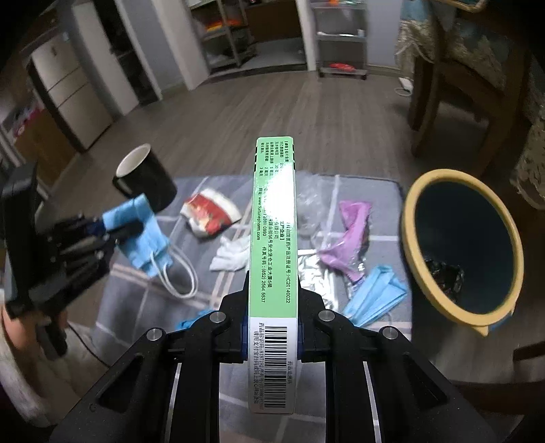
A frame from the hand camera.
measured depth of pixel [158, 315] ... 26.2 centimetres.
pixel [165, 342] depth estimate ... 6.3 centimetres.
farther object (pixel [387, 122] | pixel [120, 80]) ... Pixel [120, 80].
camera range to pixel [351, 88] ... 101.1 centimetres.
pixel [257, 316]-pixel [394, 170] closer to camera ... Pixel [257, 316].
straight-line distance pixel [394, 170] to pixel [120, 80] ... 305.2 centimetres.
